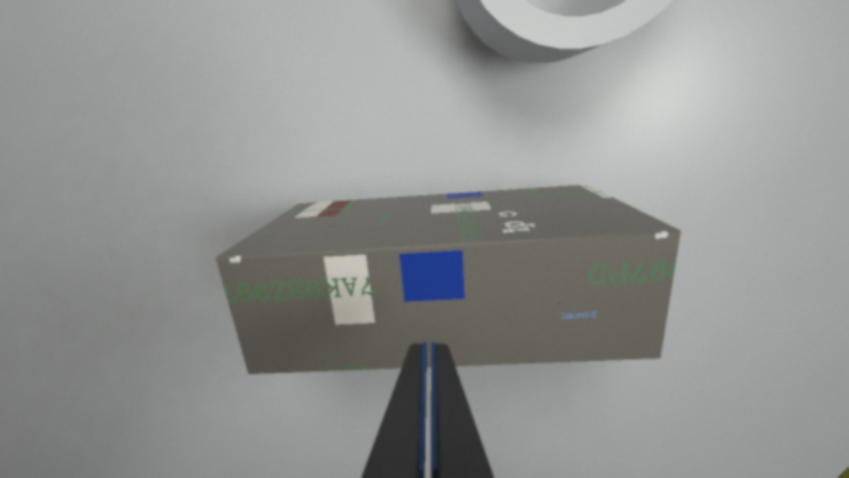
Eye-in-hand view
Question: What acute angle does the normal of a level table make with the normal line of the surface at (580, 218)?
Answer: About 90°

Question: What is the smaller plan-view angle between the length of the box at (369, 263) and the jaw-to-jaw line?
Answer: About 4°

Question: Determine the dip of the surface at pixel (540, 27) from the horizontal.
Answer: About 0°

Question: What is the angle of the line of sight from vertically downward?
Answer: About 19°

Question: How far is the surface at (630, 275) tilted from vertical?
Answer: About 90°

